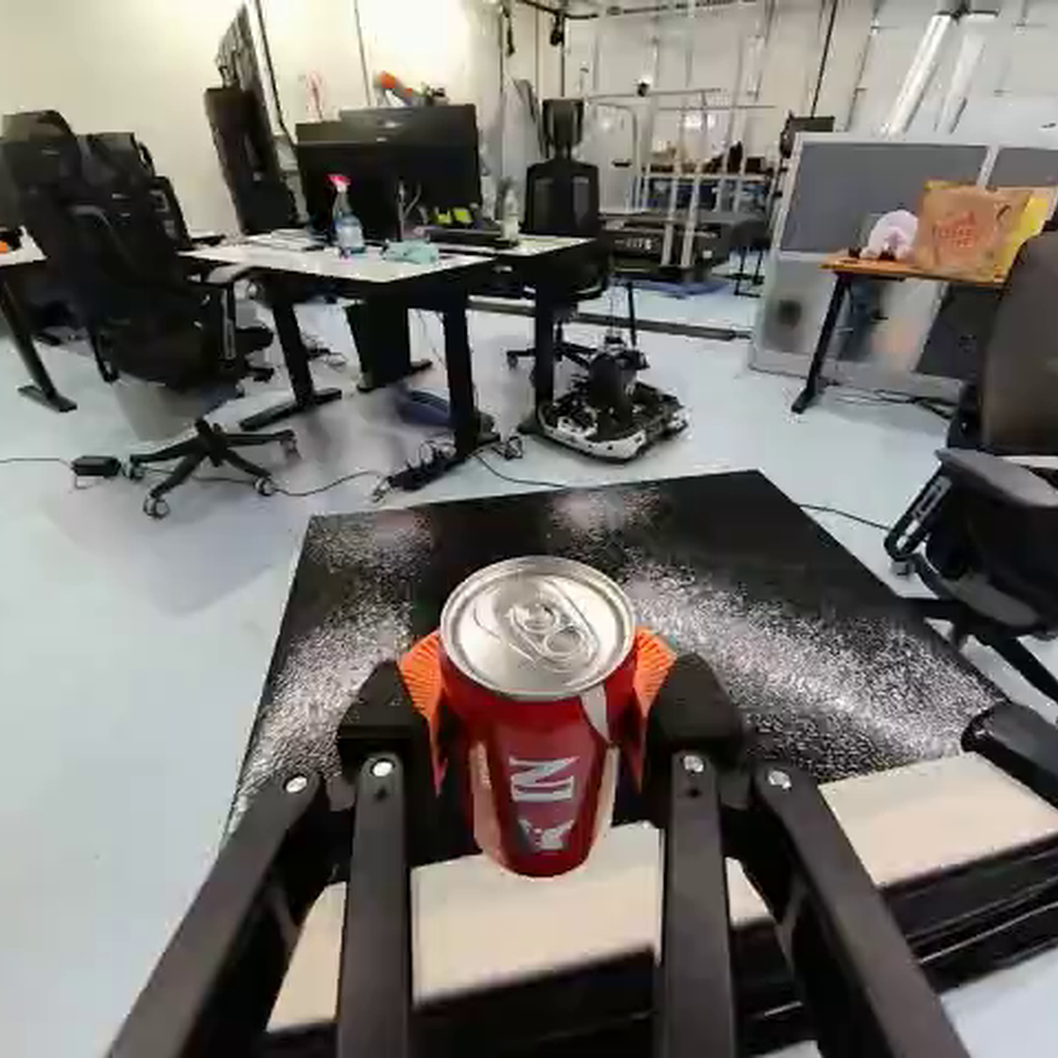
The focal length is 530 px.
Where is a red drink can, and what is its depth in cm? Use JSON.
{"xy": [534, 629], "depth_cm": 15.3}
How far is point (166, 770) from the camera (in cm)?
114.8
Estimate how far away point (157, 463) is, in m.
2.312
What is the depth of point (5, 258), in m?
2.142
